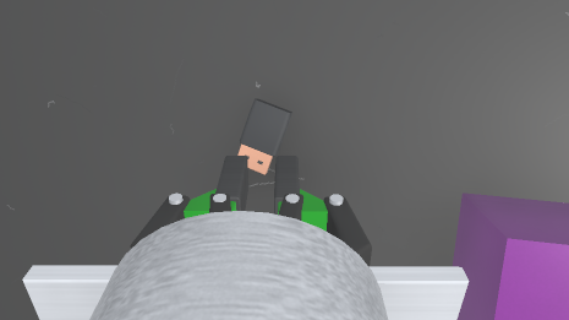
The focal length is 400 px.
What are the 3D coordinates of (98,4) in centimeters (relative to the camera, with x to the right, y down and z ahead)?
(-8.1, -6.8, 17.4)

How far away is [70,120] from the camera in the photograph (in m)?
0.187

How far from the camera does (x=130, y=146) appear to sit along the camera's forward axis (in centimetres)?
18.4

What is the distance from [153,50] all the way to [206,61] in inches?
0.96

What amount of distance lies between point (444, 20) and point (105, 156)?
0.158 m

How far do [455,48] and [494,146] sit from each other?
1.64 inches

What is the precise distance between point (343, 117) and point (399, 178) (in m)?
0.035

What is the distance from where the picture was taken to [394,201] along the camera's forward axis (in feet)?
0.553

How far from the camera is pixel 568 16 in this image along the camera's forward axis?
0.145 m

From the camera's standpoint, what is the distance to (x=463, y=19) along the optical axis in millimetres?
151

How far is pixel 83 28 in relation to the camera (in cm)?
17.8

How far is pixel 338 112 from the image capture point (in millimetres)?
165

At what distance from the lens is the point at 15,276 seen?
0.209 meters

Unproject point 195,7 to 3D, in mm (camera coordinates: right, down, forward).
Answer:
(-38, -64, 167)

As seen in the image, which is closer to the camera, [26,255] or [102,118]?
[102,118]
